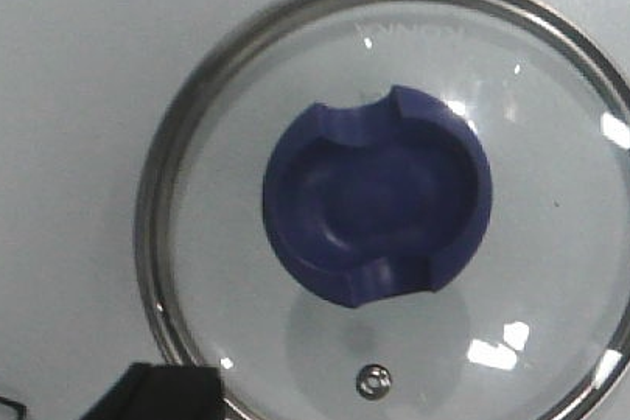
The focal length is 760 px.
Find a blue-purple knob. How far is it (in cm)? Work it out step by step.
Pixel: (377, 189)
Endpoints: (263, 220), (488, 173)
Apparent span = √((488 - 263)² + (220 - 173)²) = 230 px
True span ≈ 6.1 cm
Distance = focal length · true span / apparent span = 760 · 6.1 / 230 = 20.2 cm
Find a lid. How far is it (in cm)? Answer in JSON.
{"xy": [294, 179], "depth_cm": 20.6}
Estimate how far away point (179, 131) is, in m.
0.27
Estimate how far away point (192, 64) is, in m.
0.27
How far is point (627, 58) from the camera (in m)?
0.25
